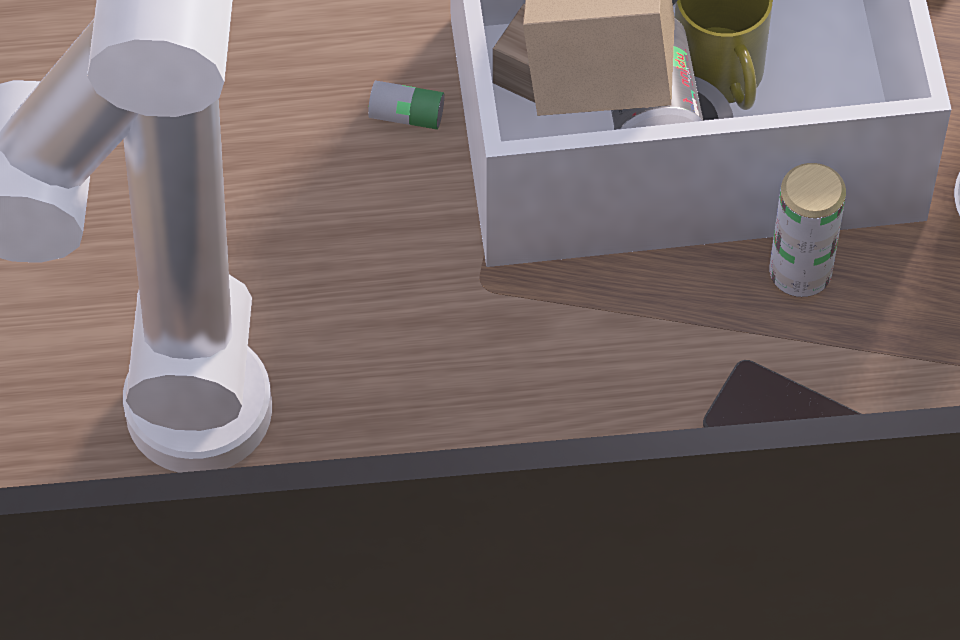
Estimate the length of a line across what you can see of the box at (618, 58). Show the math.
Actual span ≈ 11.6 cm
Edge pixels: (528, 58), (672, 58)
Span in the image = 672 - 528 = 144 px
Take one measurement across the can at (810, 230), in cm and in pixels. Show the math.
Actual span ≈ 5.2 cm
Edge pixels: (775, 224), (838, 235)
Span in the image = √((838 - 775)² + (235 - 224)²) = 64 px
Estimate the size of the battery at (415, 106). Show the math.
Actual span ≈ 6.3 cm
Edge pixels: (370, 98), (442, 111)
Span in the image = √((442 - 370)² + (111 - 98)²) = 73 px
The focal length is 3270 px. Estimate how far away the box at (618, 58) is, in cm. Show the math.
Depth = focal length × actual span / span in the image = 3270 × 11.6 / 144 = 263.4 cm
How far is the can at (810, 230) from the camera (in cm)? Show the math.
Depth = focal length × actual span / span in the image = 3270 × 5.2 / 64 = 265.7 cm
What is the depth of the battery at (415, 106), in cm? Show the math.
Depth = focal length × actual span / span in the image = 3270 × 6.3 / 73 = 282.2 cm
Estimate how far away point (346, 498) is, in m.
2.167
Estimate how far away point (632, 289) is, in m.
2.763
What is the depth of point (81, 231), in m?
2.365
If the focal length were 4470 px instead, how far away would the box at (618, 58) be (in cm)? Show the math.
Depth = focal length × actual span / span in the image = 4470 × 11.6 / 144 = 360.1 cm
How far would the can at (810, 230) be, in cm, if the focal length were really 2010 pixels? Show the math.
Depth = focal length × actual span / span in the image = 2010 × 5.2 / 64 = 163.3 cm
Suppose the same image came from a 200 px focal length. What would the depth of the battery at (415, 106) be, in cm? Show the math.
Depth = focal length × actual span / span in the image = 200 × 6.3 / 73 = 17.3 cm
